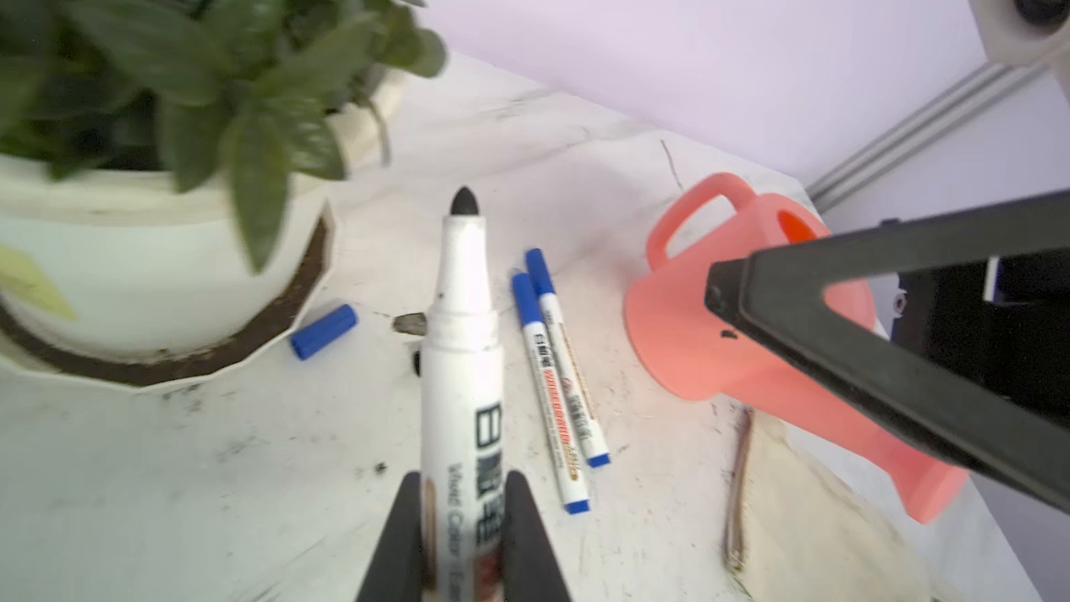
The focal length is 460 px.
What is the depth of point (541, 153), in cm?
41.6
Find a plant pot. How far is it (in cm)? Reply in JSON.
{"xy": [111, 259], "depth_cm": 13.6}
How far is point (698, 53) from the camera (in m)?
0.473
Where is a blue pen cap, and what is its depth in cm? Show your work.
Location: (325, 331)
Opposite edges: (294, 350), (354, 310)
Span in the image = sqrt((354 - 294)**2 + (350 - 310)**2) = 72 px
Real span ~ 3.5 cm
Depth = focal length * real span / span in the image = 460 * 3.5 / 72 = 22.4 cm
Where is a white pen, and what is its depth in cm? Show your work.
Location: (463, 508)
Opposite edges: (422, 421), (501, 421)
Span in the image = 501 - 422 = 79 px
Real span ~ 1.2 cm
Depth = focal length * real span / span in the image = 460 * 1.2 / 79 = 7.0 cm
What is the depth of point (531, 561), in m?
0.063
